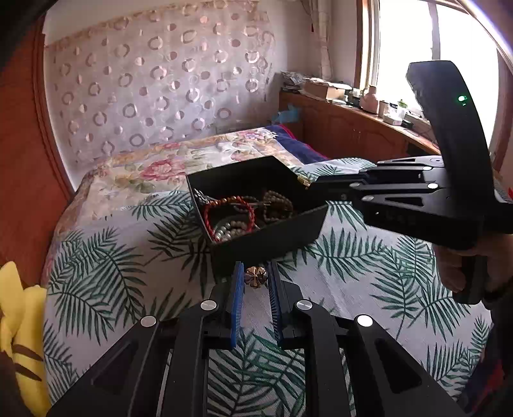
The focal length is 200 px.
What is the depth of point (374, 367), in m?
0.04
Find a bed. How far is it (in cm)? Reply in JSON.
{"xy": [352, 273], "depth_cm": 20.0}
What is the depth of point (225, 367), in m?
0.13
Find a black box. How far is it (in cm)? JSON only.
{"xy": [273, 239], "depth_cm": 19.0}
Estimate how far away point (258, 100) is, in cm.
185.8
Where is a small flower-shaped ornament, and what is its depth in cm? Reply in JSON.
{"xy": [255, 275], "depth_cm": 12.3}
